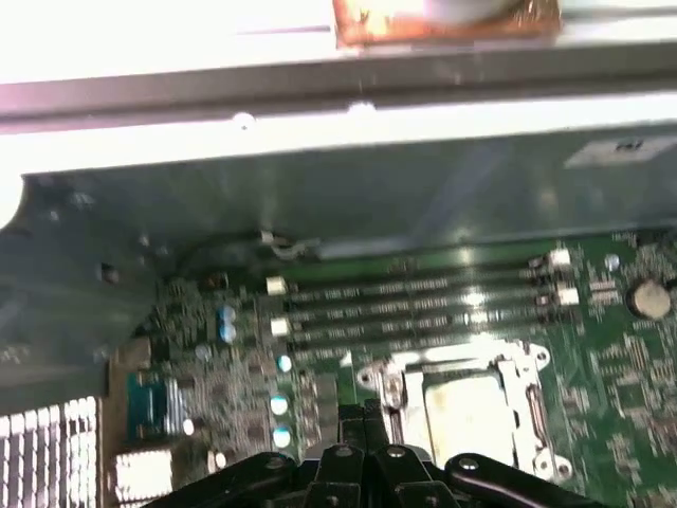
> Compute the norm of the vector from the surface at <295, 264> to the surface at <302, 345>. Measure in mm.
43 millimetres.
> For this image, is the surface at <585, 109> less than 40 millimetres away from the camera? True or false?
False.
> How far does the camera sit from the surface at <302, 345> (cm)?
21.6 centimetres.
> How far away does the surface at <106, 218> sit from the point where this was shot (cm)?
12.9 centimetres.
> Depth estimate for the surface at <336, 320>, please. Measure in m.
0.220 metres.
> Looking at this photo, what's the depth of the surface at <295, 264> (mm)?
225 millimetres.
